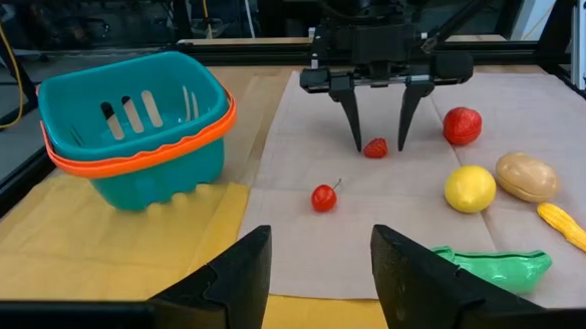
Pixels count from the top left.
Is the tan potato at a distance of less than 0.6m from the tips of the gripper fingers? Answer yes or no. Yes.
Tell me which way, left or right, the TCP should go for the yellow lemon. right
If the hand keeps moving straight where it points, how far until the fingertips are level with the stem (m)? Just the number. 0.232
For alignment with the stem, is a rightward move of the end effector required? Answer yes or no. Yes.
The yellow lemon — how far ahead of the fingertips along the approach axis (m)? Just the number. 0.175
